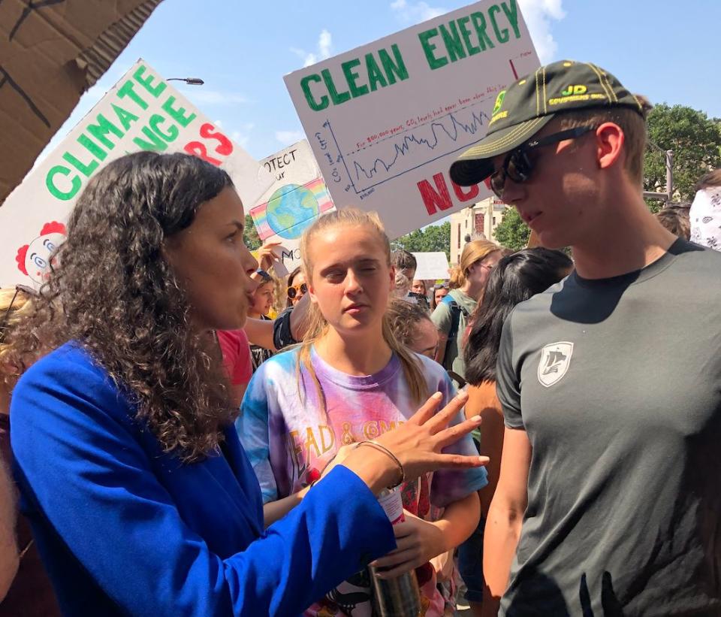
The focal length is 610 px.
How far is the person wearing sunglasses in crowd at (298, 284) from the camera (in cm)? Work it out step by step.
Opposite edges: (300, 266), (288, 307)
Real size ≈ 34.7 cm
Apparent size = √((300 - 288)² + (307 - 266)²) = 43 px
Distance = focal length · real size / apparent size = 610 · 34.7 / 43 = 492.3 cm
